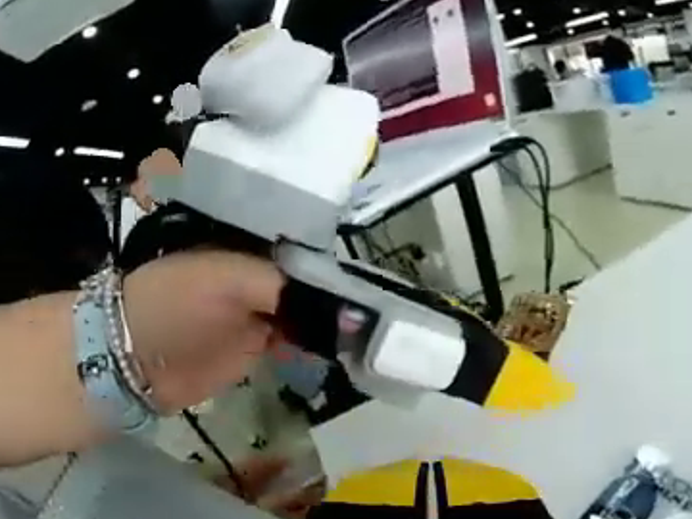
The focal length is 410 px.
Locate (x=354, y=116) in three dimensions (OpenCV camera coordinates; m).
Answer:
(0.002, -0.051, 0.141)

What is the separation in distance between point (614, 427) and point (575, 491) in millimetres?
63

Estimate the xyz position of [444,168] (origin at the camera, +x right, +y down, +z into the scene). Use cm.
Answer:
(10.0, -9.6, 40.5)

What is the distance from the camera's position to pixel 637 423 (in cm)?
21.9

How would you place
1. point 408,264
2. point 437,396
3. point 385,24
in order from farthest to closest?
1. point 408,264
2. point 385,24
3. point 437,396

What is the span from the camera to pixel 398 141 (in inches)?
24.83

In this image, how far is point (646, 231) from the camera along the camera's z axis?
6.412ft

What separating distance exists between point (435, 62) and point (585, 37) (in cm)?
533.3

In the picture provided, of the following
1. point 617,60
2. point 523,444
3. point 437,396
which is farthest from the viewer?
point 617,60

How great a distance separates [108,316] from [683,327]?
1.404 ft

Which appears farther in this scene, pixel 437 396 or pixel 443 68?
pixel 443 68

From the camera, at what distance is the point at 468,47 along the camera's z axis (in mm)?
459

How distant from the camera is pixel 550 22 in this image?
4146mm

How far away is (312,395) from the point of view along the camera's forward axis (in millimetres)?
1446

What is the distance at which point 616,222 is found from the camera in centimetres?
222.8

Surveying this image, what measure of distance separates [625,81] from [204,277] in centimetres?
310.5

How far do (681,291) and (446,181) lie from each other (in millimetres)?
287

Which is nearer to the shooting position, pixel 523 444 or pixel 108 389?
pixel 108 389

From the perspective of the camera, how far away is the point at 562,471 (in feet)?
0.715

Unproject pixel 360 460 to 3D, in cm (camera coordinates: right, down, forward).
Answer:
(0.6, 16.7, 31.1)

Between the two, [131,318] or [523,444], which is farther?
[523,444]

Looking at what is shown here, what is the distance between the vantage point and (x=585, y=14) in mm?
3998

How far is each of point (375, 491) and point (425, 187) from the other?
13.42 inches
